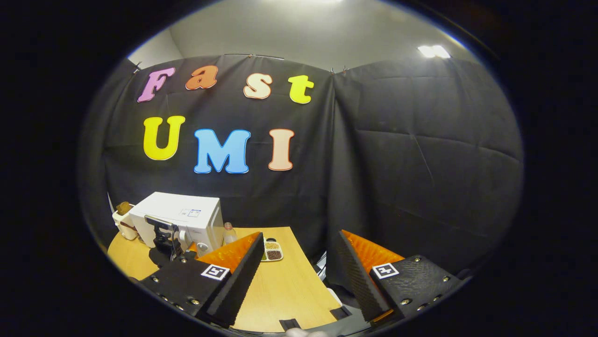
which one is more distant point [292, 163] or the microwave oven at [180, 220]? point [292, 163]
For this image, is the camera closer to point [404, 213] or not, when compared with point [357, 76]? Yes
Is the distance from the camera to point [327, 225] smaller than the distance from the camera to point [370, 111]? No
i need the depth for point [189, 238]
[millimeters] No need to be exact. 391
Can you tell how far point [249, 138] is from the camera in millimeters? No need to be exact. 867
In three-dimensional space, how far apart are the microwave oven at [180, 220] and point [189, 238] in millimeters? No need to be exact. 85
